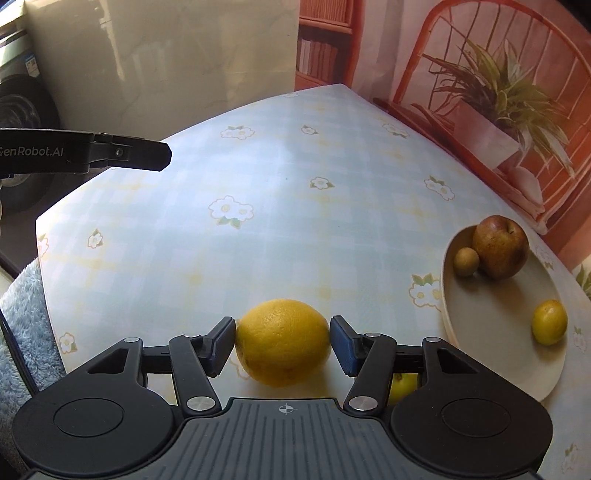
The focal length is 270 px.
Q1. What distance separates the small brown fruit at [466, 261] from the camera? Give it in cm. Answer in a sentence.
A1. The small brown fruit at [466, 261] is at a depth of 21.8 cm.

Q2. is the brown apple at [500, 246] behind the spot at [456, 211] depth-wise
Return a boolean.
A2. False

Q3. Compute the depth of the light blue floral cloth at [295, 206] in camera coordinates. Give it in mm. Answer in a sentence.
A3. The light blue floral cloth at [295, 206] is at a depth of 277 mm.

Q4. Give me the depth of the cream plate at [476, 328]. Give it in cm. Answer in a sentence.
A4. From where the picture was taken, the cream plate at [476, 328] is about 20.4 cm away.

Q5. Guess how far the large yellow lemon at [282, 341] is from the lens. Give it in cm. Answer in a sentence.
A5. The camera sees the large yellow lemon at [282, 341] at a depth of 12.6 cm.

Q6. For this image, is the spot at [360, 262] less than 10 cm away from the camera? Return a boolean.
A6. False

